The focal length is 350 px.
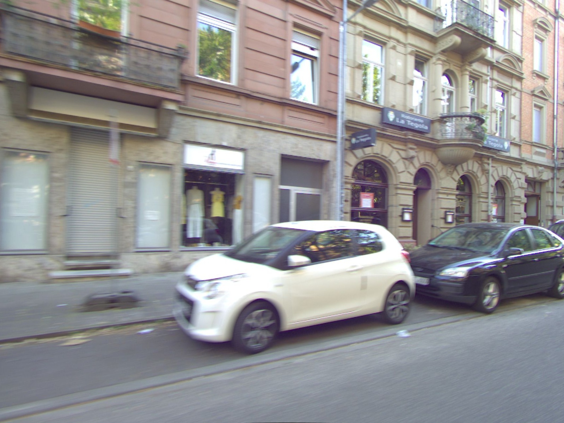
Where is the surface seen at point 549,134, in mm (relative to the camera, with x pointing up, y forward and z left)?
(3929, 18110, -14201)

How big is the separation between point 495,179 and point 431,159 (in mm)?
5393

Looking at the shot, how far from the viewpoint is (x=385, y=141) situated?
1223cm

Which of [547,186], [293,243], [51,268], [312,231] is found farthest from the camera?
[547,186]

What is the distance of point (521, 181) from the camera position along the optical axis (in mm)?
16620

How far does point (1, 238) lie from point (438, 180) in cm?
1361

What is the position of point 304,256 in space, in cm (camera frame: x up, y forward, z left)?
(-54, 434, -28)

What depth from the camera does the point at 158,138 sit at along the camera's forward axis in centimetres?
839

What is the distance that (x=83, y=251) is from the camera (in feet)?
25.7

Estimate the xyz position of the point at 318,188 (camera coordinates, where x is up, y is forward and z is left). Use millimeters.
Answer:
(721, 11130, -1196)

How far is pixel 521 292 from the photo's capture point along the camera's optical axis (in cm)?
720

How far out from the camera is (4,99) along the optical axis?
6.79 m

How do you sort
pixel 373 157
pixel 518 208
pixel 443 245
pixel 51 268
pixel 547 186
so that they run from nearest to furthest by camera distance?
pixel 443 245 < pixel 51 268 < pixel 373 157 < pixel 518 208 < pixel 547 186

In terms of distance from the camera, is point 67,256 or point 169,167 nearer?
point 67,256

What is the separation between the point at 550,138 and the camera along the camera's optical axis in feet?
58.8

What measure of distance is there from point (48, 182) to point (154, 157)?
219 cm

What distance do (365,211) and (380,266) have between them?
8.77 meters

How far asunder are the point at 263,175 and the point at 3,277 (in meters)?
6.16

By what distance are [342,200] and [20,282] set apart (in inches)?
334

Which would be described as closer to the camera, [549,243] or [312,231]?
[312,231]

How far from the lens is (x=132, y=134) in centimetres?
810

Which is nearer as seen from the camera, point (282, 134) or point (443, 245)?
point (443, 245)

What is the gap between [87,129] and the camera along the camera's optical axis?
7.95 meters
